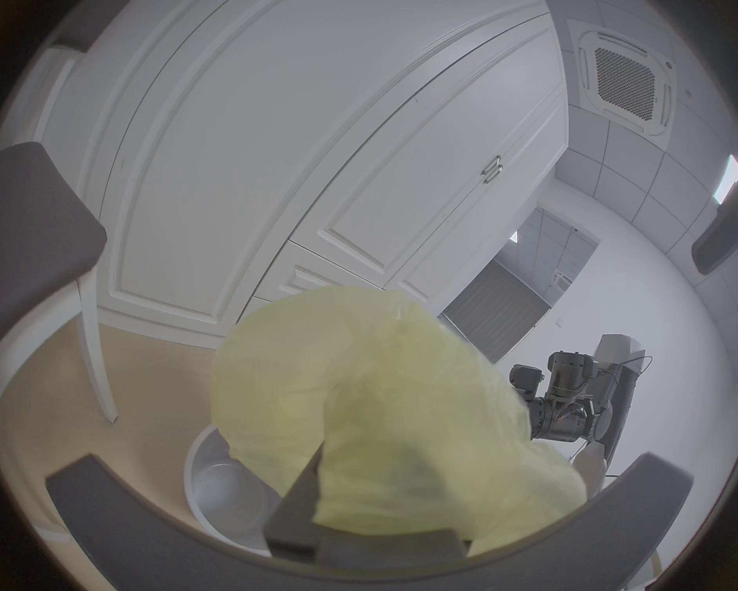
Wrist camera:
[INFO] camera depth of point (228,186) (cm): 30.8
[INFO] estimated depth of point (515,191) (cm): 74.0
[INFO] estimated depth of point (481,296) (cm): 574.7
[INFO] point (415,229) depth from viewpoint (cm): 62.5
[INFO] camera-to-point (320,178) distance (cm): 38.9
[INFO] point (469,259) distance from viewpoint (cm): 92.2
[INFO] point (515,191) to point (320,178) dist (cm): 87.5
